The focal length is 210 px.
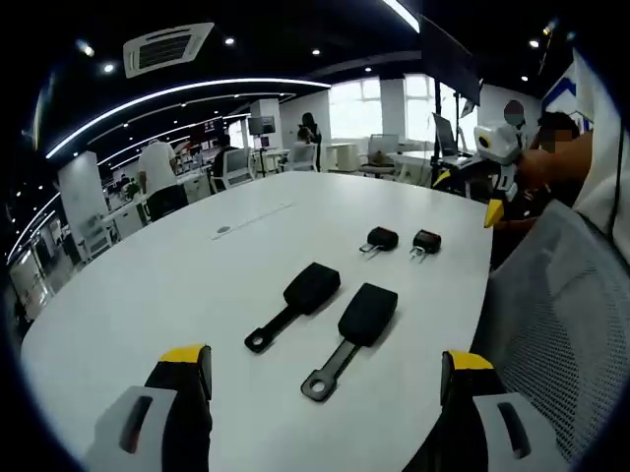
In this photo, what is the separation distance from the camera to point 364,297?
0.772 feet

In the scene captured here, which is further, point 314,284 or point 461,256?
point 461,256

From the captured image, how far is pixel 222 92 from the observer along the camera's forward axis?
3.49 metres

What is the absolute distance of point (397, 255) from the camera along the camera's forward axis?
33.9cm

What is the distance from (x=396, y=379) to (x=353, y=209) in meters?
0.41

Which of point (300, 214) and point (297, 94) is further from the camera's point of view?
point (297, 94)

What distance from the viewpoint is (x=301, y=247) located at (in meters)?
0.38

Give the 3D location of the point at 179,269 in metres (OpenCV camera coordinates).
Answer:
(-0.290, 0.036, 0.344)

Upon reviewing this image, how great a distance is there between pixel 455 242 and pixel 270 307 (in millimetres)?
355

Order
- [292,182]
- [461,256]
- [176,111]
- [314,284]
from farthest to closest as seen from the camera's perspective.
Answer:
[176,111] > [292,182] > [461,256] > [314,284]

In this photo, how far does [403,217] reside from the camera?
0.45 metres

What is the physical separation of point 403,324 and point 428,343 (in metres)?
0.04

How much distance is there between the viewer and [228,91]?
354.7 centimetres

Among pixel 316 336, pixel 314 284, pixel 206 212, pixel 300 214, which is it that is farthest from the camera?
pixel 206 212

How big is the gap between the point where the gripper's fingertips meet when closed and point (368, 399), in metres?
0.10

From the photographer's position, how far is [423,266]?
30.7 centimetres

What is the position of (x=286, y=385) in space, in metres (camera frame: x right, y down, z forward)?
(-0.037, 0.133, 0.173)

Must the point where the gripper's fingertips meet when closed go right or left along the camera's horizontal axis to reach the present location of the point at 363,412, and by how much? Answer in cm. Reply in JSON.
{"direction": "right", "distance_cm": 3.2}

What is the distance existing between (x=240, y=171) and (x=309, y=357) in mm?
2335

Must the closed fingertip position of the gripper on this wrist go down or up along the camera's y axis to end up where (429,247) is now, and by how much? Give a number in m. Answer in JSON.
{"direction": "up", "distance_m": 0.067}

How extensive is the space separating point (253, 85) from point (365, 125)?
9.320 feet

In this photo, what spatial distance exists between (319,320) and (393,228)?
26.2cm

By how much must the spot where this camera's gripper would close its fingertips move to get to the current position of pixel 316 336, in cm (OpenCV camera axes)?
(-1.3, 3.8, 10.8)

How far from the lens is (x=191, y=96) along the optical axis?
3.13 meters

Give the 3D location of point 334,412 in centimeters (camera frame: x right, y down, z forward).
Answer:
(0.9, 14.6, 14.8)

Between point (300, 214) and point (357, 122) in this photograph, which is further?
point (357, 122)

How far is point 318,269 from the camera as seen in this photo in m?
0.28
